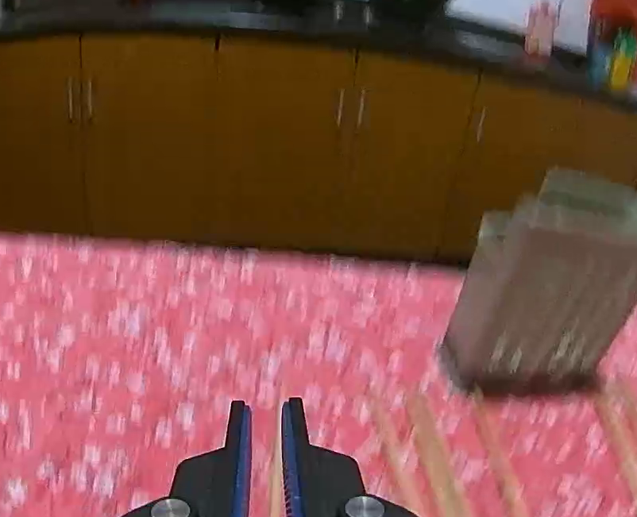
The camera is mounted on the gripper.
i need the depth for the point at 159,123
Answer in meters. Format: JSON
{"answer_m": 1.30}
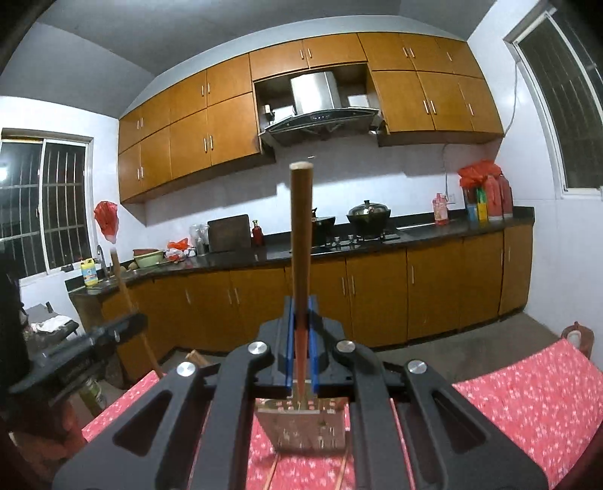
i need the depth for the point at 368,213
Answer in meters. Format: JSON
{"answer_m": 1.51}
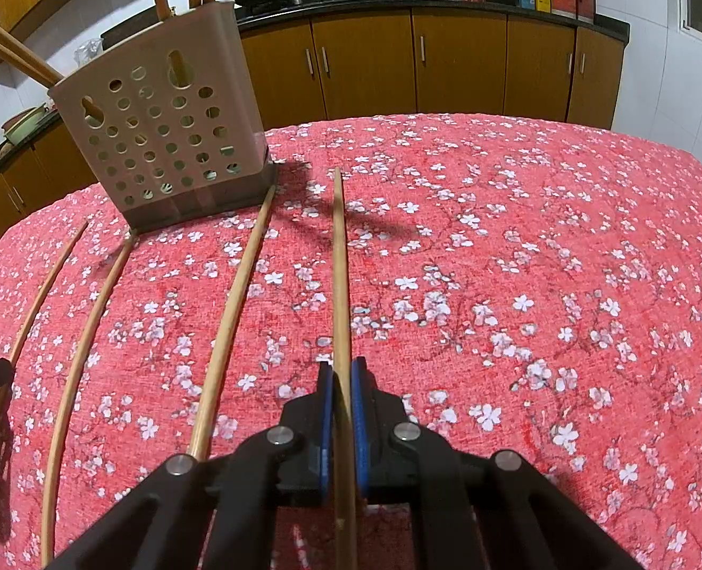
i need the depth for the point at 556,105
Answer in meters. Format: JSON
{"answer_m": 1.19}
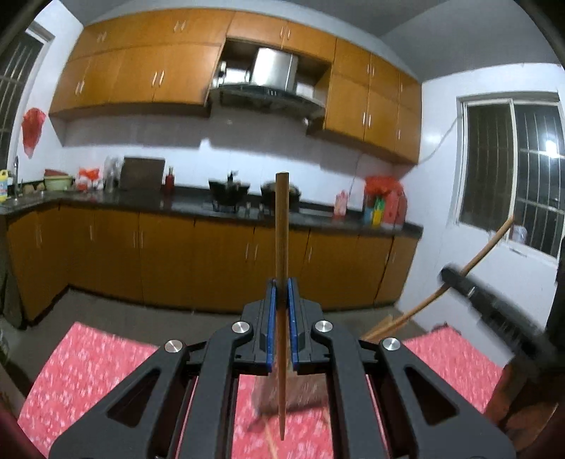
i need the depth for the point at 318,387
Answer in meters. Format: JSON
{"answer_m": 0.30}
